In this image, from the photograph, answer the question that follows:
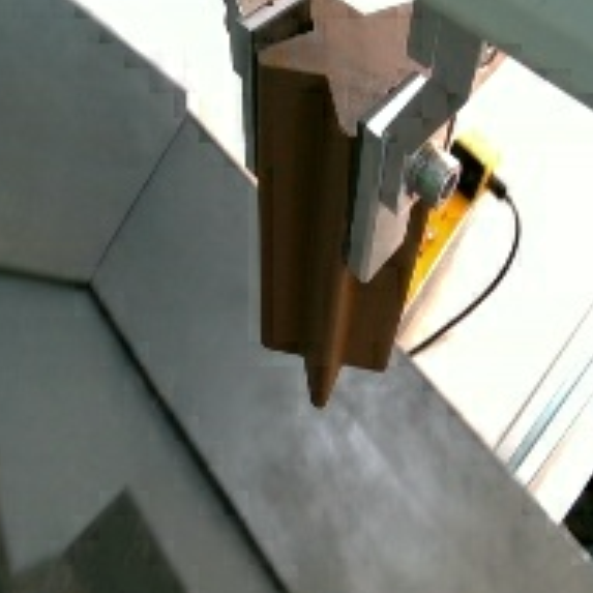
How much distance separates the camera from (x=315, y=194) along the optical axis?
140mm

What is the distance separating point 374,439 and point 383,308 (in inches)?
11.07

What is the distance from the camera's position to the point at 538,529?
410 millimetres

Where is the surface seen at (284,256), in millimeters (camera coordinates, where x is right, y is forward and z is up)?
(-4, 153, 9)

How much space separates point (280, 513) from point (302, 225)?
0.281 m

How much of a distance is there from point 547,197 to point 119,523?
47.8 centimetres

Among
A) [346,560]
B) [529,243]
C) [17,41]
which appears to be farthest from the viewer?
[529,243]

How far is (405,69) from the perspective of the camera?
0.434ft

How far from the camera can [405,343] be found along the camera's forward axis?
572 millimetres

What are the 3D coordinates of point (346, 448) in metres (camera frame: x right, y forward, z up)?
(0.043, 0.420, -0.099)

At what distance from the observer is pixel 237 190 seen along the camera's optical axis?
21.52 inches

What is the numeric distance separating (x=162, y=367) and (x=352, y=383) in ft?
0.567

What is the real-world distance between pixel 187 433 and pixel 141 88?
11.78 inches

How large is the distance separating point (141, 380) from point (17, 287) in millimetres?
118

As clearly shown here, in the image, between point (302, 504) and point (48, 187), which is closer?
point (302, 504)

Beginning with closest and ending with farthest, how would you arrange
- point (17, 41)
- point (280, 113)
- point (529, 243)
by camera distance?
point (280, 113), point (17, 41), point (529, 243)

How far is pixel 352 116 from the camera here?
0.392 feet

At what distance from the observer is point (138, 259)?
48.9cm

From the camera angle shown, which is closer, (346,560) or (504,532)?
(346,560)

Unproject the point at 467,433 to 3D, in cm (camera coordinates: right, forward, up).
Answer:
(15.5, 44.4, -9.3)

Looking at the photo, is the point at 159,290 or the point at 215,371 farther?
the point at 159,290

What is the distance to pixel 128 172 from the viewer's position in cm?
51.6

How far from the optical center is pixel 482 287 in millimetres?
540
